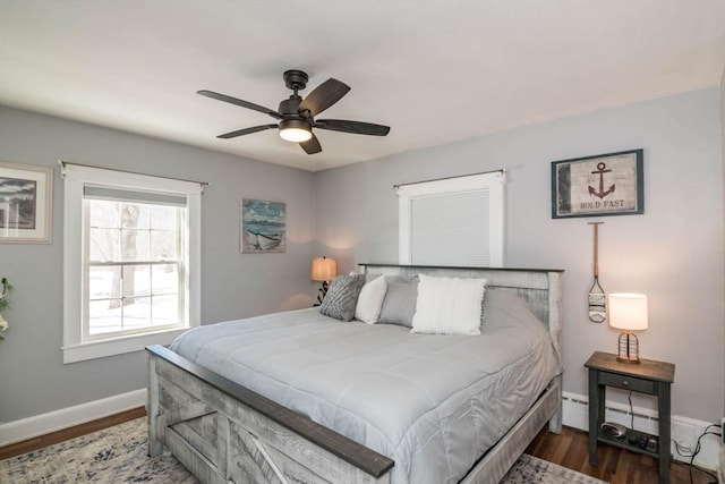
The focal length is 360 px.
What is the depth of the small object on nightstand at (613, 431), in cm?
246.3
